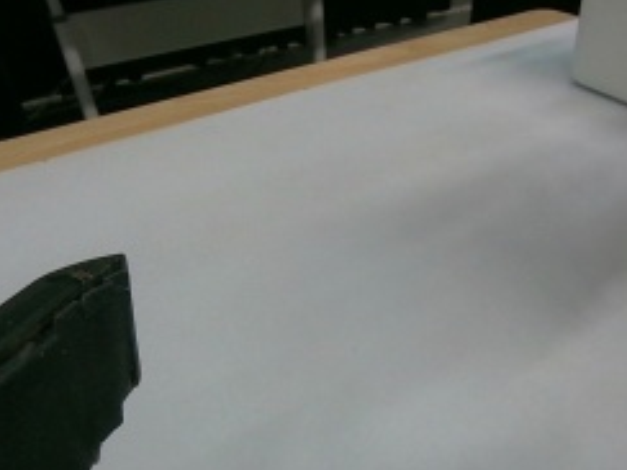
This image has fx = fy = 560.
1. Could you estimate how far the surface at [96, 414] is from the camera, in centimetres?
7.9 cm
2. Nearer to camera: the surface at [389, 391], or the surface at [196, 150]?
the surface at [389, 391]
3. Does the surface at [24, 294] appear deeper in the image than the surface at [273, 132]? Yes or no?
no
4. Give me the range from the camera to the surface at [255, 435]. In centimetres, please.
20.3 cm
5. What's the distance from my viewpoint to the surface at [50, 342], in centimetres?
6.9 cm
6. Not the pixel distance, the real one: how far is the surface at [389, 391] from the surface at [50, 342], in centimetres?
16.5 cm
